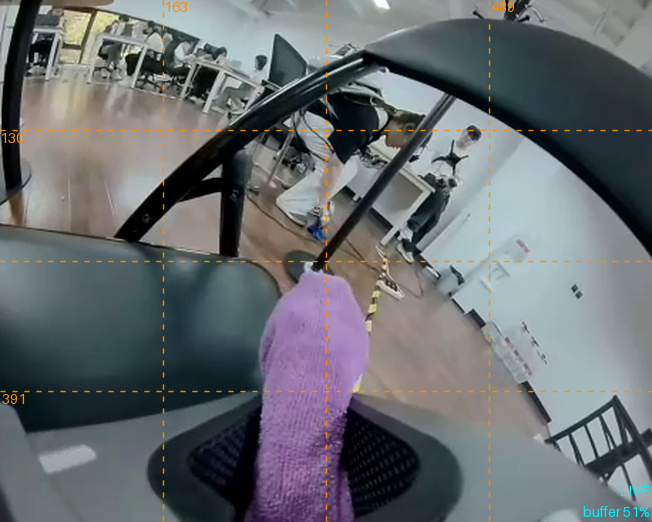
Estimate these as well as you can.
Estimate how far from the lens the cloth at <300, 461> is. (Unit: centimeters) 5.9 centimetres
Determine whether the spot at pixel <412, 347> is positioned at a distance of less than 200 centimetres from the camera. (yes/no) yes
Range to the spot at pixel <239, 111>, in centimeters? 326.0 centimetres
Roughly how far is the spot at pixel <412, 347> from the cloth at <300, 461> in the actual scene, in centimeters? 121.5 centimetres
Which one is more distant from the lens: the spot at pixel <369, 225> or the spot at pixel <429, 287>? the spot at pixel <369, 225>
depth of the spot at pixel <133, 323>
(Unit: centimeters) 10.1 centimetres
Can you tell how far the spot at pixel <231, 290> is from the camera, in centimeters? 17.3 centimetres
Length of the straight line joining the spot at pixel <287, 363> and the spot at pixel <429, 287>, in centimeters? 237.6 centimetres
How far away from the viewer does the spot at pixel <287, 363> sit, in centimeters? 7.9 centimetres
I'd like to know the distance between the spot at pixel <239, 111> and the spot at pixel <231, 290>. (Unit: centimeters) 431.5 centimetres
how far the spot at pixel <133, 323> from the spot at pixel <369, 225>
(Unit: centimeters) 251.4 centimetres
